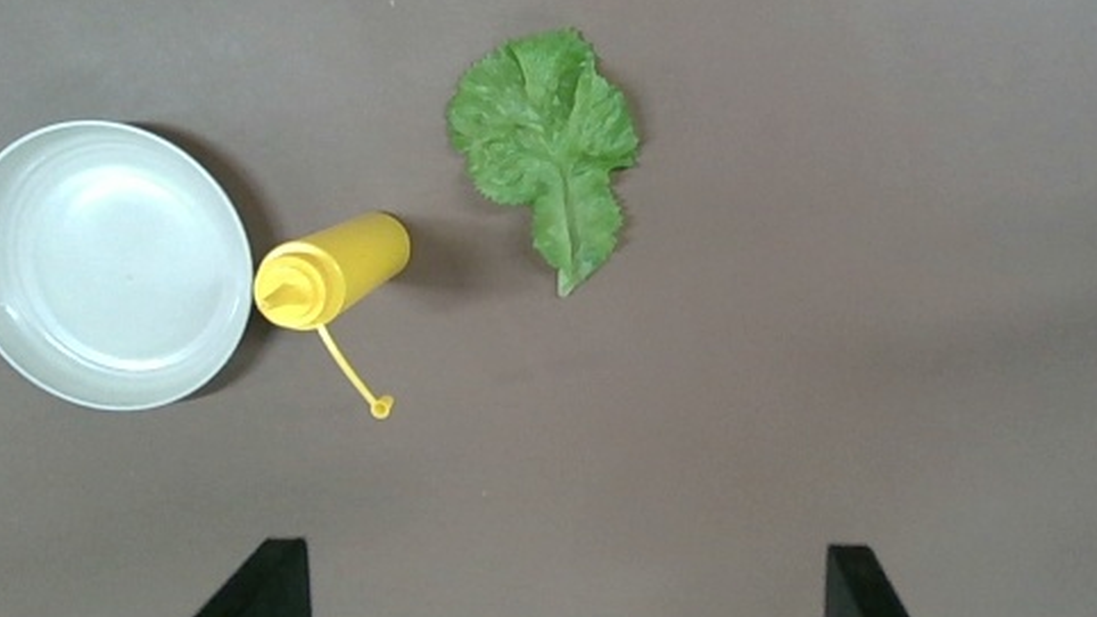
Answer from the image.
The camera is 58.7 cm above the work surface.
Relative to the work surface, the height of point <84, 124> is 1.9 cm.
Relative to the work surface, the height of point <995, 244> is 0.0 cm.
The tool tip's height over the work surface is 43.9 cm.
